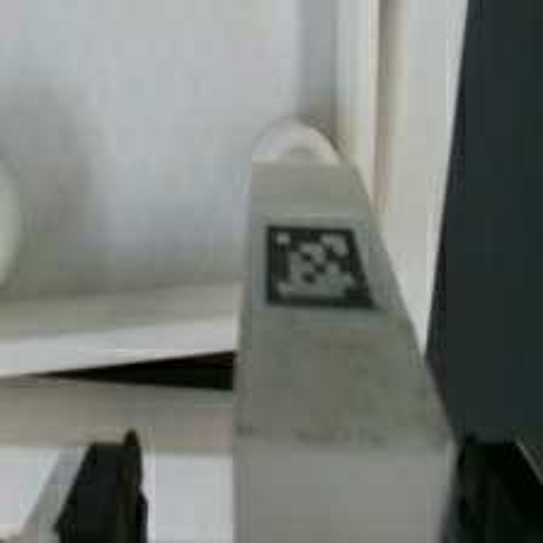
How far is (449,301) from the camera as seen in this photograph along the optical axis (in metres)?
0.17

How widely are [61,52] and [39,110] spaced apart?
0.046ft

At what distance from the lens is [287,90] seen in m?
0.14

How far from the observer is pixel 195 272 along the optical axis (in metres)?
0.15

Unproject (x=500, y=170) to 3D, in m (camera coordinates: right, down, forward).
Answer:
(0.097, -0.023, 0.165)

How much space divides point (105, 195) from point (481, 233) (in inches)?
6.10

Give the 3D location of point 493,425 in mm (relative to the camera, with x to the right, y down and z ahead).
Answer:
(104, 43, 184)

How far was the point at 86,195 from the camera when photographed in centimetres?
14.0

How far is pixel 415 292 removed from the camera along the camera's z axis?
0.14 metres

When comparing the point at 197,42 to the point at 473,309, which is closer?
the point at 197,42

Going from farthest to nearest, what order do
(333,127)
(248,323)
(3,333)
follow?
(333,127)
(3,333)
(248,323)

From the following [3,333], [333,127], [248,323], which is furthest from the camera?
[333,127]

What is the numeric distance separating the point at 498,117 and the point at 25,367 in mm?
185

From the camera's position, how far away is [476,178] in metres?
0.16

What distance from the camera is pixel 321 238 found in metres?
0.09

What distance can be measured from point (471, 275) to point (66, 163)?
6.56 inches

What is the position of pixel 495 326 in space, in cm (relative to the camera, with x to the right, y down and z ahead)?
(10.1, 1.5, 17.6)

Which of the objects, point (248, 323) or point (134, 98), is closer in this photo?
point (248, 323)

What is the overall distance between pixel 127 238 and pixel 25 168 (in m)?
0.04

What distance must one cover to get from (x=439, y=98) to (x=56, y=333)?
132 millimetres

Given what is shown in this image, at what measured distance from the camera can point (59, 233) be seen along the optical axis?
141 millimetres

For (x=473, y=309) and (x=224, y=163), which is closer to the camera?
(x=224, y=163)

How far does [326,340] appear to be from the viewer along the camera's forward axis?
0.07 meters
